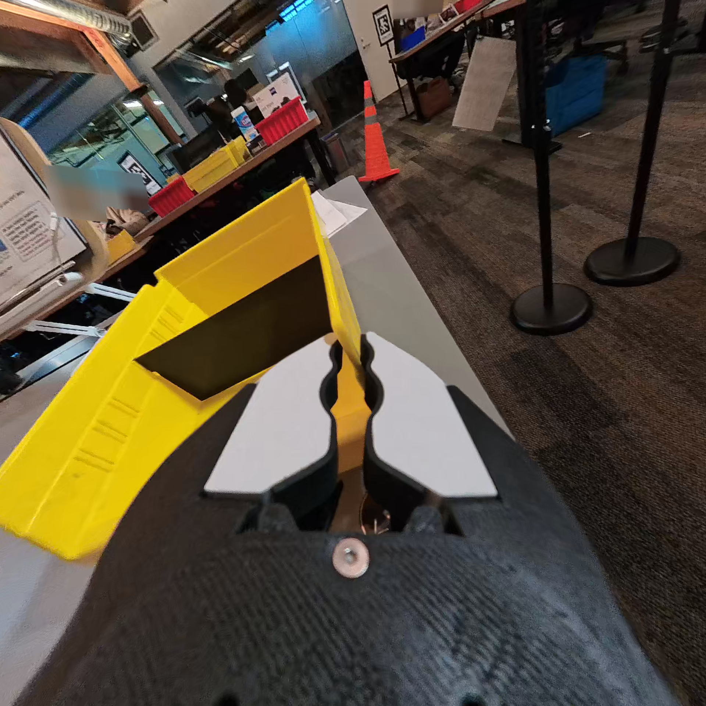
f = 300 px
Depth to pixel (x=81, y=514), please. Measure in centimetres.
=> approx. 18 cm
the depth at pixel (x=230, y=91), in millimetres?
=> approx. 2926 mm
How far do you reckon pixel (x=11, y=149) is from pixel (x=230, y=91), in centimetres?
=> approx. 349 cm
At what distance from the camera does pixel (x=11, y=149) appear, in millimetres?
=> approx. 408 mm
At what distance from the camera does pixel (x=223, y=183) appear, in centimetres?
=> approx. 155 cm
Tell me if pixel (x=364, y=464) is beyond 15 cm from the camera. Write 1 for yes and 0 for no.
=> 0
